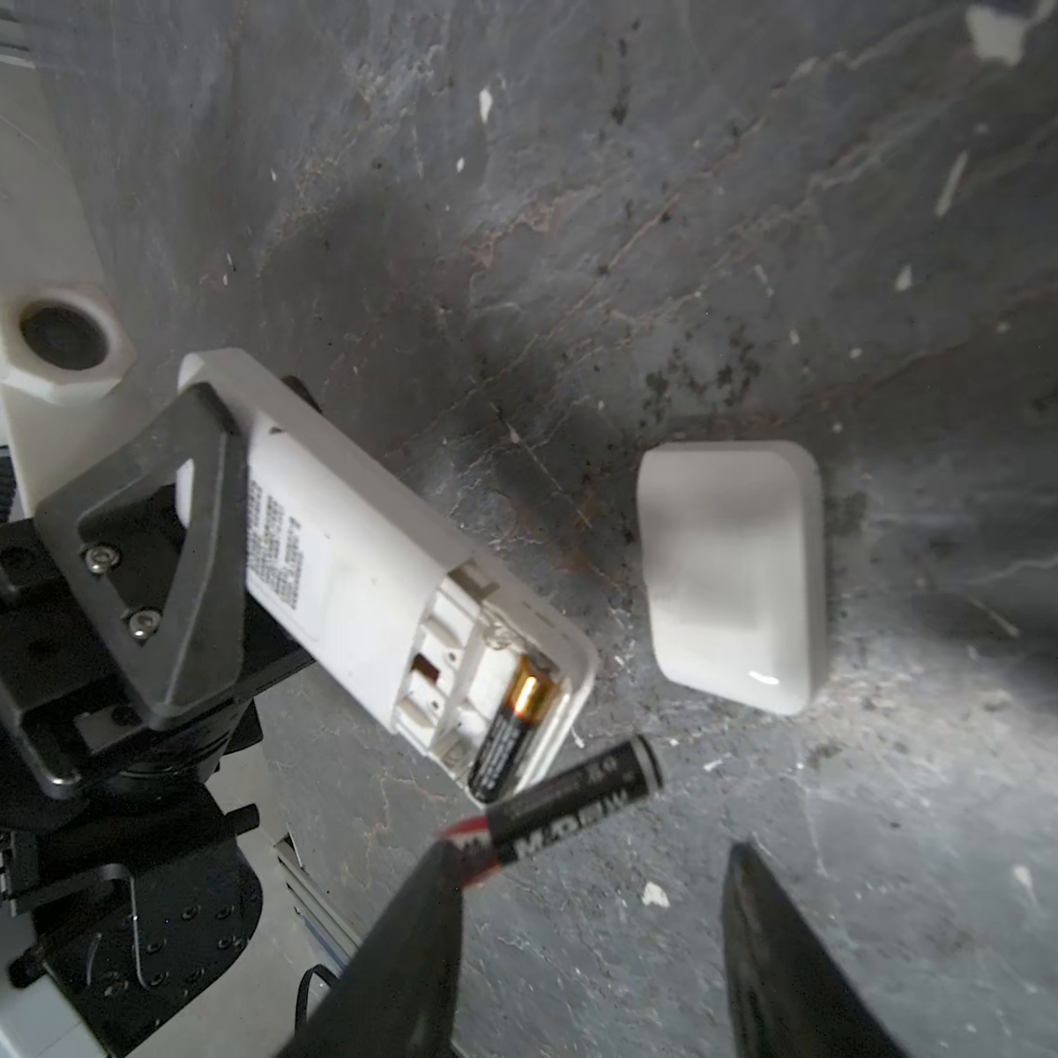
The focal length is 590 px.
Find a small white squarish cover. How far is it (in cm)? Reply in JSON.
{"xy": [732, 497], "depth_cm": 11.7}
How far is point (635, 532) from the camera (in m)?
0.15
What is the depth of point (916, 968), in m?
0.13
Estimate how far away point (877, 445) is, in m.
0.11
